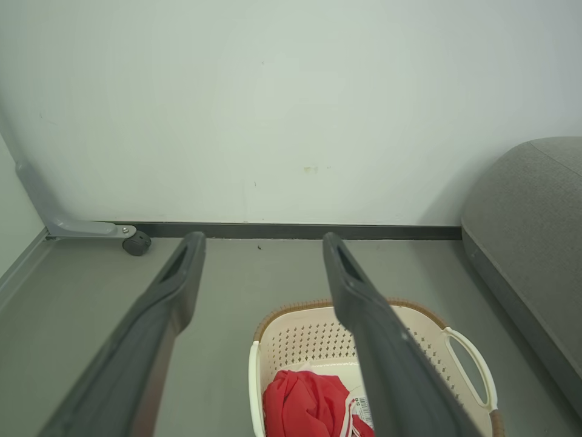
[request] Could you check which is nearer to the camera, the spot at x=559, y=97 or the spot at x=68, y=84?
[reply] It looks like the spot at x=68, y=84 is nearer.
[request] From this vantage point, how far off is the spot at x=519, y=128?
[reply] It's about 653 mm away.
[request] Measure the straight-line distance from the spot at x=209, y=145 to the spot at x=519, y=128.
[reply] Roughly 653 mm.
[request] How far from the camera would you say the spot at x=26, y=337 is?
[reply] It's roughly 492 mm from the lens.
[request] Please tell me the depth of the spot at x=151, y=143 as seen from the camera.
[reply] About 600 mm.
[request] In this image, is the spot at x=209, y=145 over 1000 mm away from the camera?
[reply] No
[request] How far is the spot at x=572, y=25 from me, looking through this camera?
[reply] The depth is 537 mm.
[request] how far away is the spot at x=151, y=143 from the spot at x=572, y=25
[reply] Around 814 mm, point to point.
